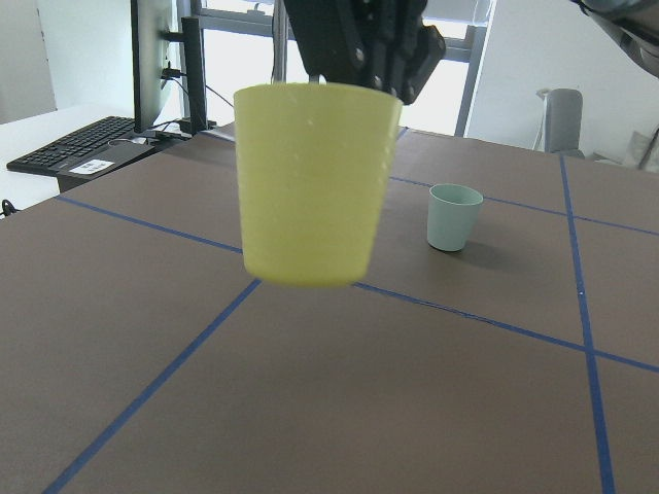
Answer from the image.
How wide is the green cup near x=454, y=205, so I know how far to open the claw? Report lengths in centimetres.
About 6.7 cm
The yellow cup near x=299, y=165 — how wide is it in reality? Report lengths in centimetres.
About 7.8 cm
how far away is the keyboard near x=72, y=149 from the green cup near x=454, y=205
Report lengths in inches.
About 36.3 in
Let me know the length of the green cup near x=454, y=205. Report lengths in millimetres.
About 104 mm
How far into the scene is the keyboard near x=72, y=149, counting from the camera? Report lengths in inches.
About 44.4 in
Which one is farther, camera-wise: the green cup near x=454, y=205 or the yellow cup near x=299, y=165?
The green cup
